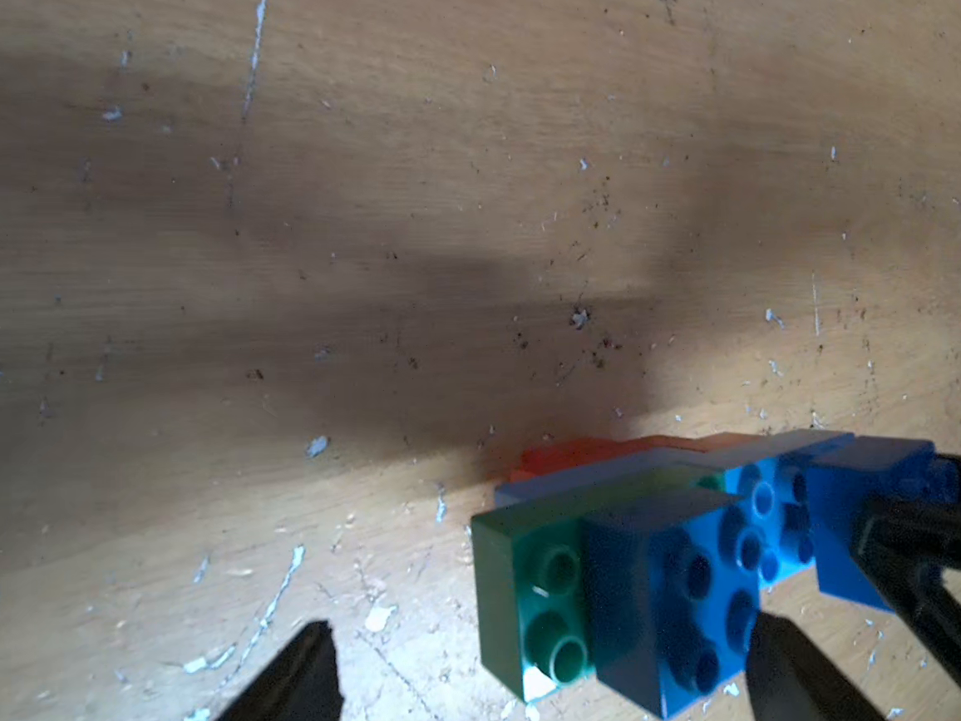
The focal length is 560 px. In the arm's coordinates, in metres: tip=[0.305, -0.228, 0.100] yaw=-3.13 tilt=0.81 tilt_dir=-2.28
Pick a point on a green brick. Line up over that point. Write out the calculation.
Green brick: at (534, 602)
Spot straight below the gripper: (508, 629)
Offset right in the image ≈ 0.004 m
Offset up in the image ≈ 0.004 m
Image right, in the arm's axes = (cos(yaw), sin(yaw)) = (cos(-3.13), sin(-3.13)) = (-1.000, -0.012)
Image up, in the arm's axes = (-sin(yaw), cos(yaw)) = (0.012, -1.000)
Move = offset right * image right + offset up * image up = 0.004 * (-1.000, -0.012) + 0.004 * (0.012, -1.000) = (-0.004, -0.004) m
Goal = tip + move = (0.305, -0.228) + (-0.004, -0.004) = (0.301, -0.232) m
Length of the move = sqrt((-0.004)^2 + (-0.004)^2) = 0.006 m
Already lined up (within 0.02 m)? 0.006 < 0.02, so yes
